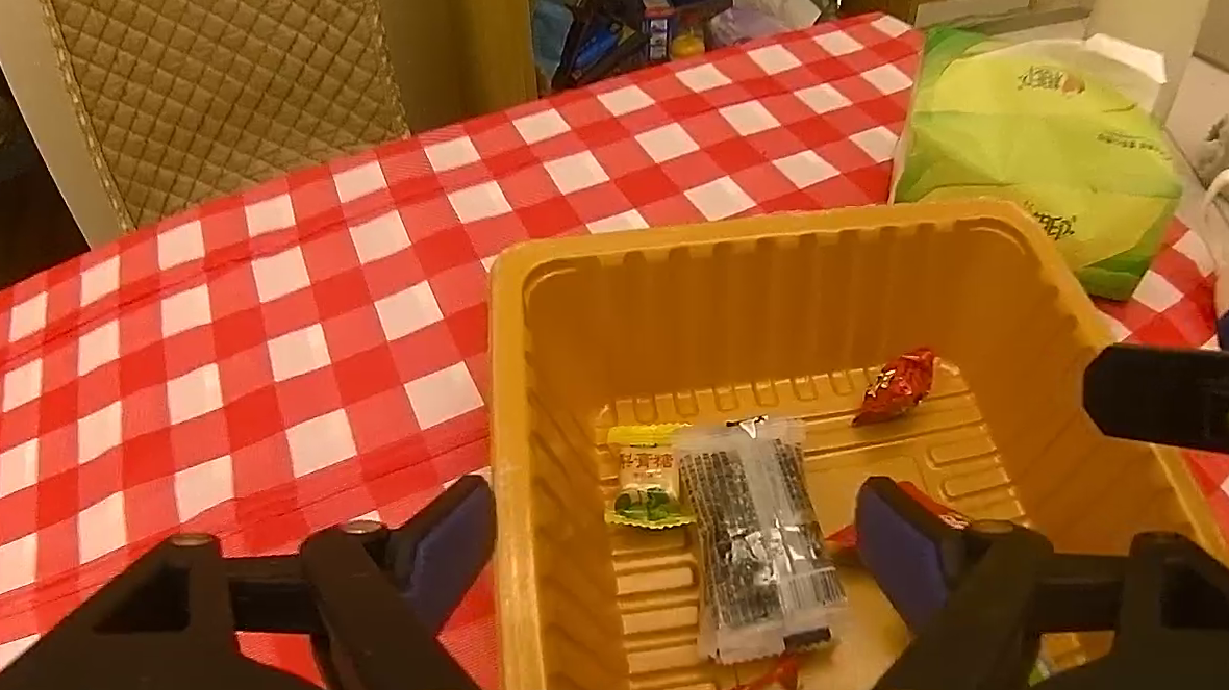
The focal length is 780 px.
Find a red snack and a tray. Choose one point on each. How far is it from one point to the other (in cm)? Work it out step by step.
Red snack: at (902, 386), depth: about 29.0 cm
Tray: at (780, 315), depth: about 30.1 cm
Difference across the image: about 5.4 cm
Depth difference = 30.1 - 29.0 = 1.1 cm
Straight-line distance = sqrt(difference across the image^2 + depth difference^2) = sqrt(5.4^2 + 1.1^2) = 5.5 cm
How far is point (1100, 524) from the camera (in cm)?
23.6
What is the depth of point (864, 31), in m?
0.54
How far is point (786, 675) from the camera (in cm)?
22.9
